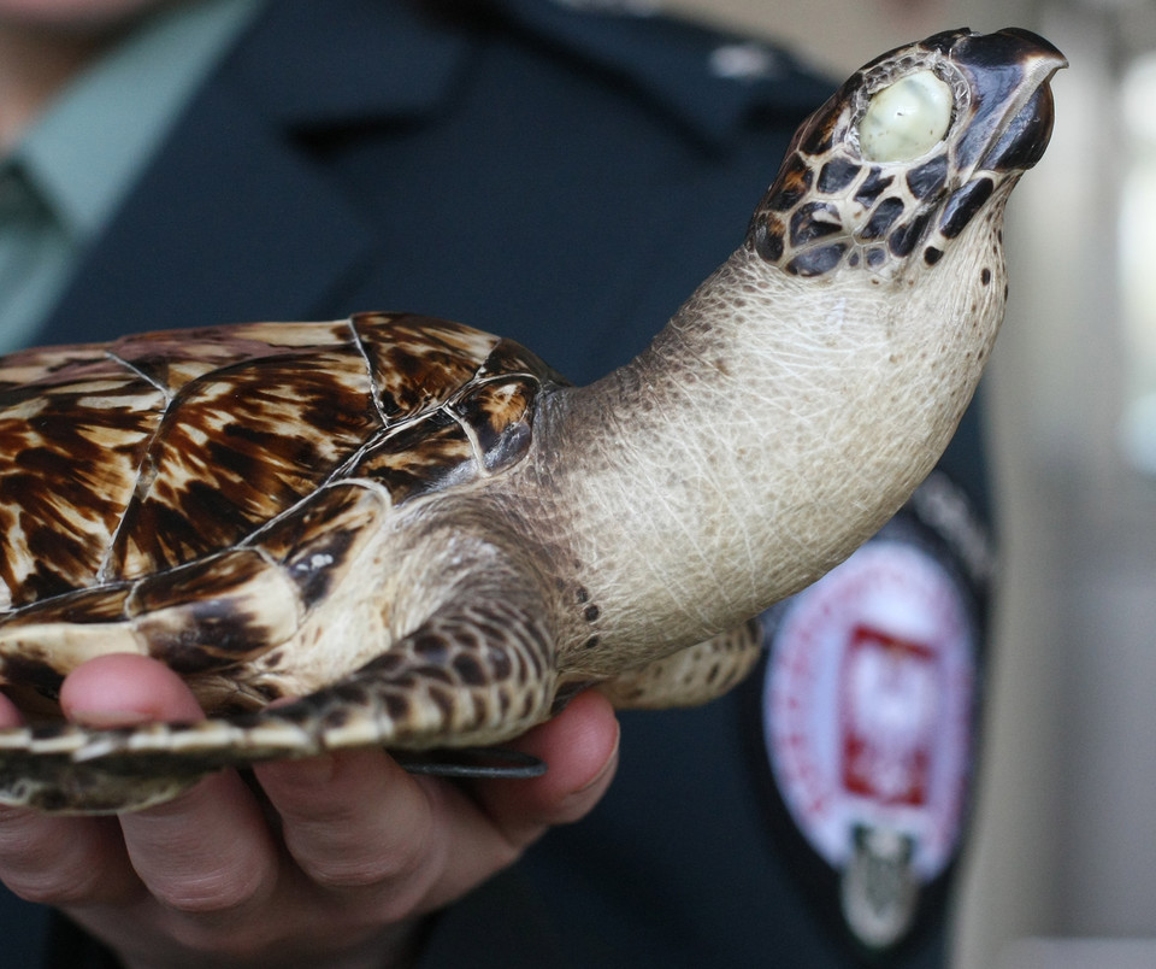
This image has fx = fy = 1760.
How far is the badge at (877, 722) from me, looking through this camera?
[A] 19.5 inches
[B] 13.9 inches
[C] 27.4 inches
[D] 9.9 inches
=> [B] 13.9 inches
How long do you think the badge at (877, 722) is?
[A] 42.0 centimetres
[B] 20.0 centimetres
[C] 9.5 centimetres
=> [C] 9.5 centimetres
